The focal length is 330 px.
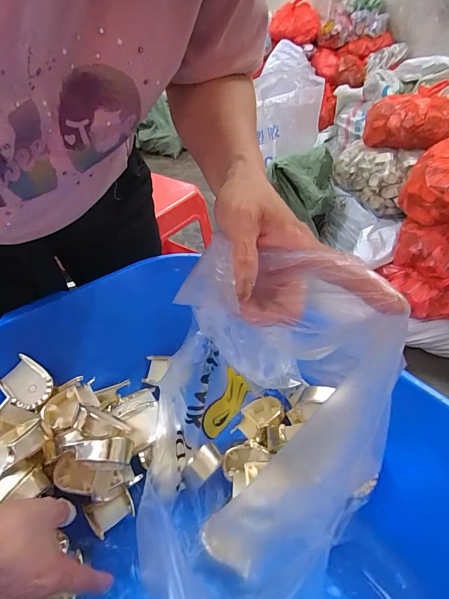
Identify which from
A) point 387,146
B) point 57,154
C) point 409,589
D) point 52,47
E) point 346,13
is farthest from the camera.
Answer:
point 346,13

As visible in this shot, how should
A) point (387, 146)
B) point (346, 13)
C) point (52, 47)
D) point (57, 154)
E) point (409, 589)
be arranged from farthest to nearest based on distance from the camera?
point (346, 13) > point (387, 146) > point (409, 589) > point (57, 154) > point (52, 47)

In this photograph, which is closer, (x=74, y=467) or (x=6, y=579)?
(x=6, y=579)

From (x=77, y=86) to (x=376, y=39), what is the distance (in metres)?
2.504

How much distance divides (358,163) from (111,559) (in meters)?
1.281

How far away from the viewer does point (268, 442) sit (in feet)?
1.269

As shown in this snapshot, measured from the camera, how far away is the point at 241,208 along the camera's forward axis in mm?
201

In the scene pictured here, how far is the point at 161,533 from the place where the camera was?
0.890ft

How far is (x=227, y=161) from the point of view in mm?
259

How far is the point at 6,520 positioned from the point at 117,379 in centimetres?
26.3

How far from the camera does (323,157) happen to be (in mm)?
1286

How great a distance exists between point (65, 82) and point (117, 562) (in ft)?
1.461

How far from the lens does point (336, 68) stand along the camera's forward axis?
2.095 m

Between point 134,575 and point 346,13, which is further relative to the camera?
point 346,13

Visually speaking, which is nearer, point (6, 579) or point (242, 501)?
point (6, 579)

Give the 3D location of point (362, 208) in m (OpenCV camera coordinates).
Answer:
(0.507, -0.334, 1.213)

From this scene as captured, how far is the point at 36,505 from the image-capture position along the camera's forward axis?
0.868ft

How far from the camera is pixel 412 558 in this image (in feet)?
1.071

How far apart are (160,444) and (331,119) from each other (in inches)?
88.80

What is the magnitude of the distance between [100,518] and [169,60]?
44.8 centimetres

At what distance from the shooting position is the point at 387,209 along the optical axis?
3.747 ft

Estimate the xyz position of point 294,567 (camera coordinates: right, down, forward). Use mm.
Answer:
(58, 223, 276)

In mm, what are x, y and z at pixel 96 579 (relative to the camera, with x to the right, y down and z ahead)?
(-114, 248, 291)
